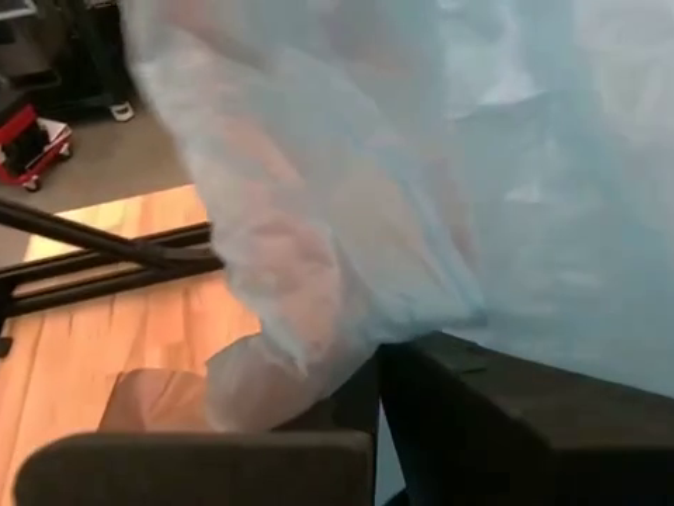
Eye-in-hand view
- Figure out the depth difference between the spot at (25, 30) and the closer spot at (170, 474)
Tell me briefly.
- 196.5 cm.
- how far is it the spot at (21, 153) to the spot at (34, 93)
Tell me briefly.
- About 42.6 cm.
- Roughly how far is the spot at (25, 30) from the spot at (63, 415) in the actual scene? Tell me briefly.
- Roughly 220.9 cm in a straight line.
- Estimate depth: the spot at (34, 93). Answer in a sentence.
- The spot at (34, 93) sits about 213.7 cm away.
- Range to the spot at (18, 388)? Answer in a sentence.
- The spot at (18, 388) sits about 50.4 cm away.
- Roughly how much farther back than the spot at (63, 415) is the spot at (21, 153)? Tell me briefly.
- 142.3 cm farther.
